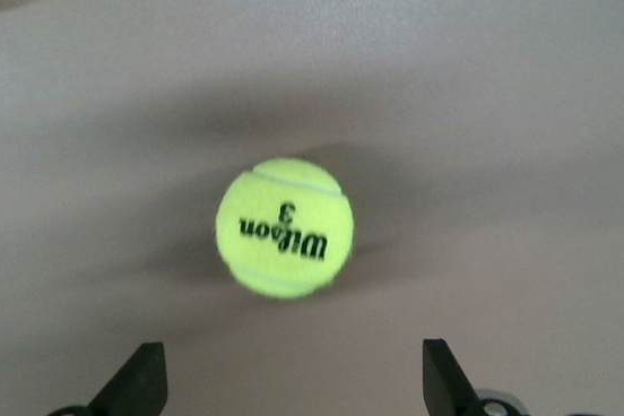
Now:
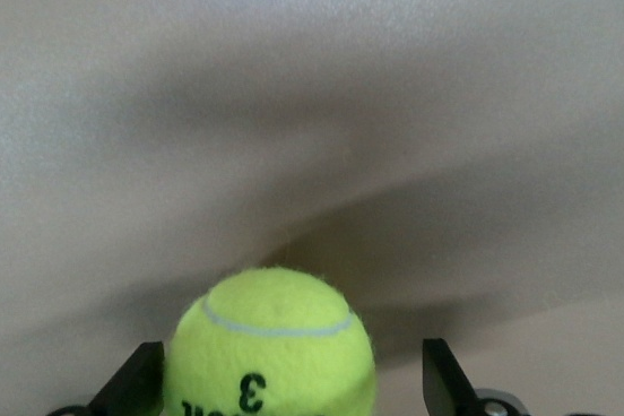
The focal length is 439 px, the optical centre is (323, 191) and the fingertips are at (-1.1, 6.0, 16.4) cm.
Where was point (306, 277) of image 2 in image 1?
[317, 167]
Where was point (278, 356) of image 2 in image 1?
[303, 197]
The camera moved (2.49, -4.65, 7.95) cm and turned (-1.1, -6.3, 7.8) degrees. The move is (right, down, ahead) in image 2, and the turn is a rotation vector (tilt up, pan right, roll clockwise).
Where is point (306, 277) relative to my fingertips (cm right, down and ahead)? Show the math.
Match in image 1: (317, 167)
Lens distortion: small
Without the rotation = (317, 167) rotated by (1.1, 6.3, -7.8) degrees = (361, 156)
Shift in y = 156 - 277 = -121 px
Pixels from centre = 156 - 191 = -35 px
Depth = (focal length * move down - pixels from centre * move ahead) / shift = (439 * (-4.65) - (-35) * 7.95) / (-121) = (-2041.35 - (-278.25)) / (-121) = -1763.1 / (-121) = 14.6 cm
Right of the camera = (x - centre x) * depth / focal length = (306 - 323) * 14.6 / 439 = -0.6 cm
Down from the camera = (y - centre y) * depth / focal length = (277 - 191) * 14.6 / 439 = 2.9 cm
Offset = (right, down, depth) - fingertips = (-0.6, 2.9, 14.6) - (-1.1, 6.0, 16.4) = (0.5, -3.1, -1.8) cm
Would closing now pinch that exact spot? no
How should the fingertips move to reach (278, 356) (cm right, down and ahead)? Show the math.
Match in image 1: (303, 197)
Lens distortion: small
Without the rotation = (303, 197) rotated by (1.1, 6.3, -7.8) degrees = (352, 188)
Shift in y = 188 - 356 = -168 px
Pixels from centre = 188 - 191 = -3 px
Depth = (focal length * move down - pixels from centre * move ahead) / shift = (439 * (-4.65) - (-3) * 7.95) / (-168) = (-2041.35 - (-23.85)) / (-168) = -2017.5 / (-168) = 12.0 cm
Right of the camera = (x - centre x) * depth / focal length = (278 - 323) * 12.0 / 439 = -1.2 cm
Down from the camera = (y - centre y) * depth / focal length = (356 - 191) * 12.0 / 439 = 4.5 cm
Offset = (right, down, depth) - fingertips = (-1.2, 4.5, 12.0) - (-1.1, 6.0, 16.4) = (-0.1, -1.5, -4.4) cm
Would closing now pinch that exact spot? no
